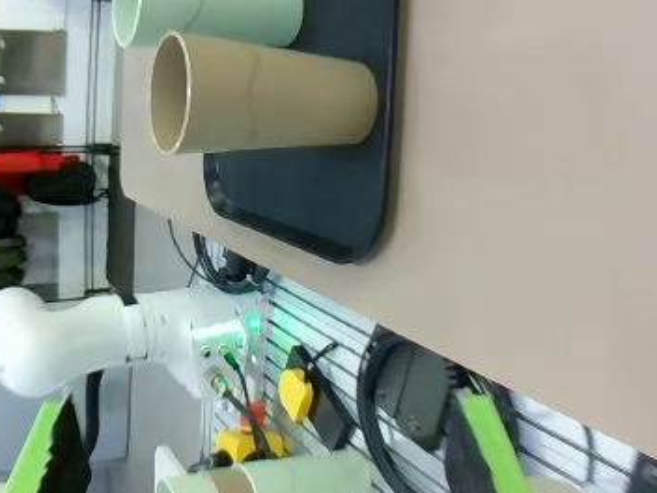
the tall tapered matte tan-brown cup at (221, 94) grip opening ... 2.8 in
